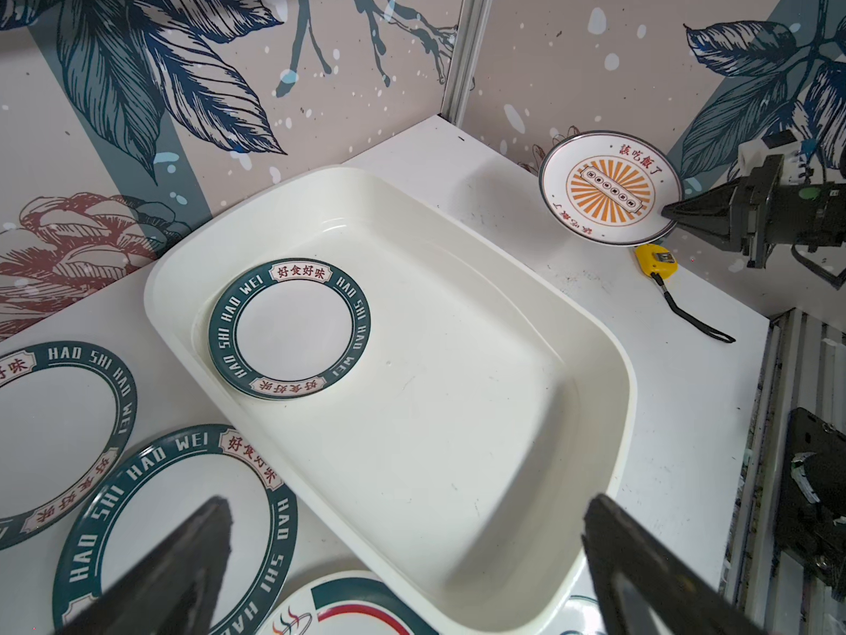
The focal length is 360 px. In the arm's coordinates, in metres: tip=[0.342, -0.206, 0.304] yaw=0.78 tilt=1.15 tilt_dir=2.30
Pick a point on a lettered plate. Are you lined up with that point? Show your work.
Lettered plate: pixel (202, 463)
Going straight down, the gripper lands at: (364, 584)
Offset right in the picture ≈ -0.161 m
Offset up in the picture ≈ 0.088 m
Picture right, in the arm's axes = (cos(yaw), sin(yaw)) = (cos(0.78), sin(0.78)) = (0.711, 0.703)
Picture up, in the arm's axes = (-sin(yaw), cos(yaw)) = (-0.703, 0.711)
Move = offset right · picture right + offset up · picture up = -0.161 · (0.711, 0.703) + 0.088 · (-0.703, 0.711) = (-0.176, -0.051) m
New position = tip + move = (0.342, -0.206) + (-0.176, -0.051) = (0.166, -0.257) m
Distance to move = √((-0.176)² + (-0.051)²) = 0.183 m
Lined up (within 0.02 m)? 0.183 ≥ 0.02, so no
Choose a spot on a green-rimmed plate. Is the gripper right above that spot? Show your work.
Green-rimmed plate: pixel (288, 328)
Going straight down, the gripper lands at: (364, 584)
Offset right in the picture ≈ -0.107 m
Offset up in the picture ≈ 0.230 m
Picture right, in the arm's axes = (cos(yaw), sin(yaw)) = (cos(0.78), sin(0.78)) = (0.711, 0.703)
Picture up, in the arm's axes = (-sin(yaw), cos(yaw)) = (-0.703, 0.711)
Move = offset right · picture right + offset up · picture up = -0.107 · (0.711, 0.703) + 0.230 · (-0.703, 0.711) = (-0.238, 0.088) m
New position = tip + move = (0.342, -0.206) + (-0.238, 0.088) = (0.104, -0.118) m
Distance to move = √((-0.238)² + 0.088²) = 0.254 m
Lined up (within 0.02 m)? 0.254 ≥ 0.02, so no
